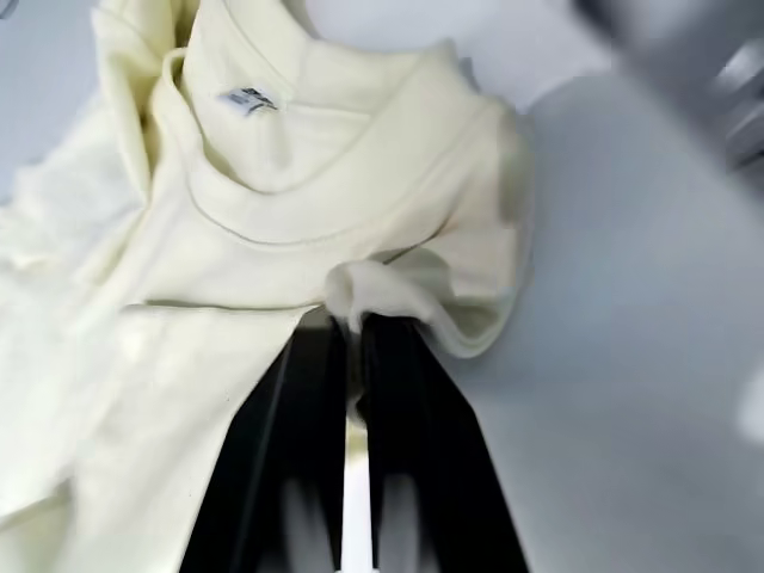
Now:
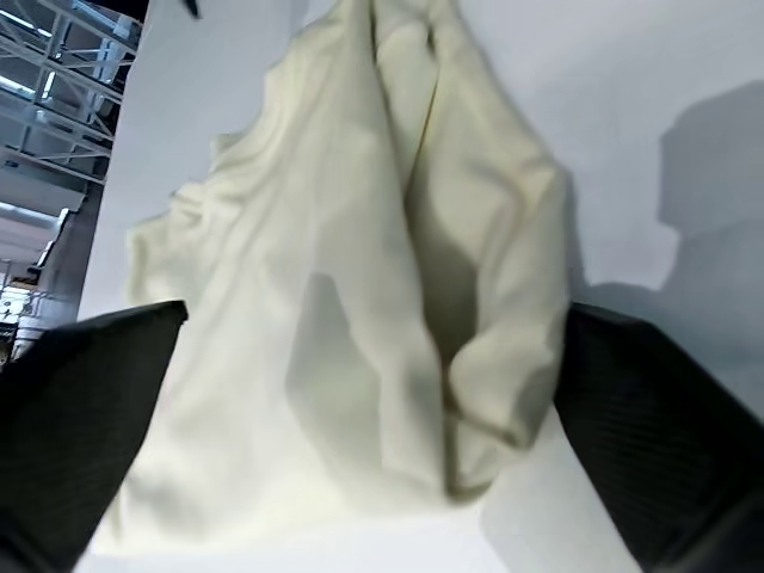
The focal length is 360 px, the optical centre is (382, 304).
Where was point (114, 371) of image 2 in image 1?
on the gripper
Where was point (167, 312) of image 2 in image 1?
on the gripper
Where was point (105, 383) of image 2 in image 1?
on the gripper
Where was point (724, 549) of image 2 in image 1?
on the gripper
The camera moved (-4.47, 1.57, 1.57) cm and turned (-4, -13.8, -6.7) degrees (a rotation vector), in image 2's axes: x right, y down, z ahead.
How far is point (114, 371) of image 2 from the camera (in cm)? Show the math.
Match in image 1: it moves with the camera, so can't triangulate
Depth by eye: about 7.1 cm
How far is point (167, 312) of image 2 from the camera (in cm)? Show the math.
Match in image 1: it moves with the camera, so can't triangulate
Depth by eye: about 9.3 cm
